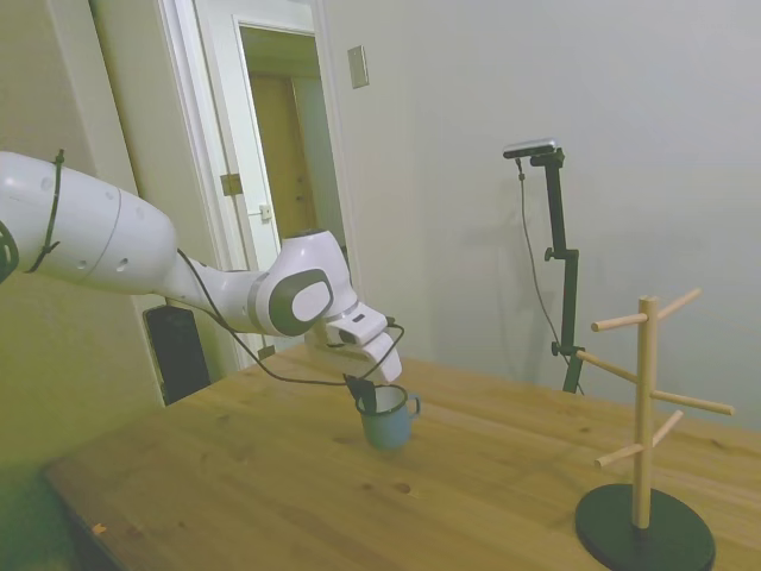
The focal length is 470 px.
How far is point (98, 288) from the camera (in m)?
0.477
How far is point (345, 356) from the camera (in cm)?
76.8
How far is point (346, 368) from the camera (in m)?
0.783
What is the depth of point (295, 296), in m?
0.630
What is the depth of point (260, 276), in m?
0.663
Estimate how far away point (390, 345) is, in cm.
72.2
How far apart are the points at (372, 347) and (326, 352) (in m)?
0.132
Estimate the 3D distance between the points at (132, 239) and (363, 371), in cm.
40.6
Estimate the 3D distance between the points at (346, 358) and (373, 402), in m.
0.112
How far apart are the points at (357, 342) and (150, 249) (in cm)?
32.1
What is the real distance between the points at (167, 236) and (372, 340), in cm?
33.3
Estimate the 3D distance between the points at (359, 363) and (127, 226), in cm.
40.4
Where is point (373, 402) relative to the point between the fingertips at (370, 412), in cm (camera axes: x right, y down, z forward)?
0.7, -2.0, -1.2
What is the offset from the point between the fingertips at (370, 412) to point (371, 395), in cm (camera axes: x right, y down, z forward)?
0.3, -3.5, -2.2
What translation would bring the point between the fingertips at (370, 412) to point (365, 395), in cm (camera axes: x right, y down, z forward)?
-0.7, -3.8, -3.5
